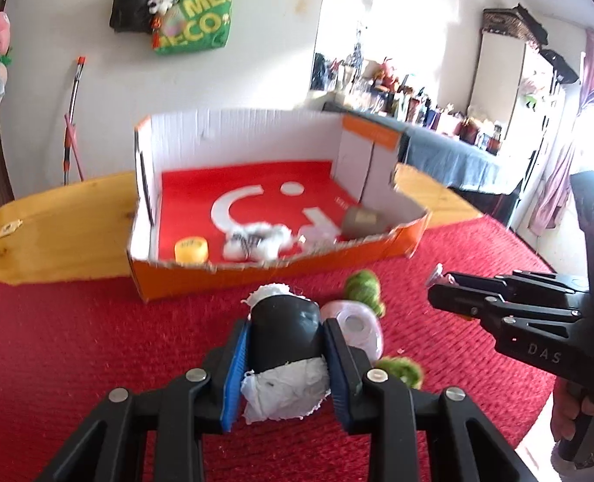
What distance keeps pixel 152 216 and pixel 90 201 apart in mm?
158

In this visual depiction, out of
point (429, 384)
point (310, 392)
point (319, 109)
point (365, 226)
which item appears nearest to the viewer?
point (310, 392)

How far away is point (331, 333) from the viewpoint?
10.1 centimetres

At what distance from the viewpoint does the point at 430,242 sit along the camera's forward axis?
0.305 m

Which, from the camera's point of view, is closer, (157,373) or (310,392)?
(310,392)

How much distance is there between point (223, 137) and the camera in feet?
1.065

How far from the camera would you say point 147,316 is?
170mm

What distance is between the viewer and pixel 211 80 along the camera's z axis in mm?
999

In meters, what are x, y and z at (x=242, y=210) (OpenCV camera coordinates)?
(-0.064, -0.036, 0.305)

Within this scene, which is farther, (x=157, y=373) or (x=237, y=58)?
(x=237, y=58)

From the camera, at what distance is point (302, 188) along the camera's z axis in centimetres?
36.7

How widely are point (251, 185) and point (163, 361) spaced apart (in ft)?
0.869

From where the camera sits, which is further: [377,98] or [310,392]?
[377,98]

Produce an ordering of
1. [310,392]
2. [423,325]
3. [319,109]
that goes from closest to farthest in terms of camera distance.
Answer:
[310,392] → [423,325] → [319,109]

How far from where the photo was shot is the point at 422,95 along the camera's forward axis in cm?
118.0

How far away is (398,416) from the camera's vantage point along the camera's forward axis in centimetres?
5.4

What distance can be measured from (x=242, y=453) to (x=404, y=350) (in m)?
0.135

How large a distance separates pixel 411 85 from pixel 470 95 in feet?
2.150

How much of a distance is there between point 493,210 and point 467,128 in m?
0.518

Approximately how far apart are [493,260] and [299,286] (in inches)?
11.23

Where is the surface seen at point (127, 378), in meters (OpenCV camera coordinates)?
(-0.108, 0.087, 0.127)

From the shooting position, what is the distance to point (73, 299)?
0.536 ft

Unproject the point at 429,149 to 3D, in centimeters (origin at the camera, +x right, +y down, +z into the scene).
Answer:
(48.1, -33.5, 83.2)
